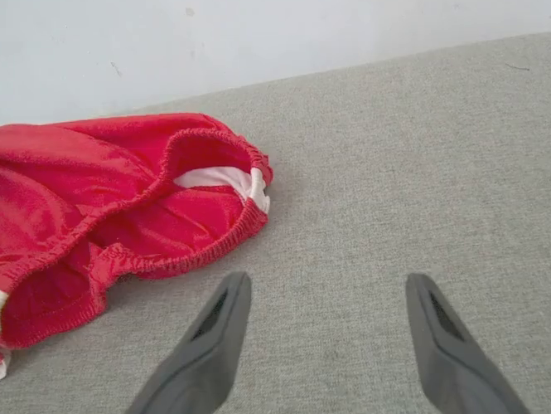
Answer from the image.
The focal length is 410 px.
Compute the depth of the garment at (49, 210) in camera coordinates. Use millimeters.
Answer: 252 millimeters or so.
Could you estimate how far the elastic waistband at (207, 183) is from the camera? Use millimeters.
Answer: The depth is 267 millimeters.
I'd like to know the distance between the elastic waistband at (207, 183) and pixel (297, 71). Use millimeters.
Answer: Best guess: 339 millimeters.
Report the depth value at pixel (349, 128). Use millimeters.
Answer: Looks like 312 millimeters.
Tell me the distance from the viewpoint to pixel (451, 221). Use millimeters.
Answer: 222 millimeters.
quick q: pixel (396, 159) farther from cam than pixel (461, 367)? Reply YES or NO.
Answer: YES
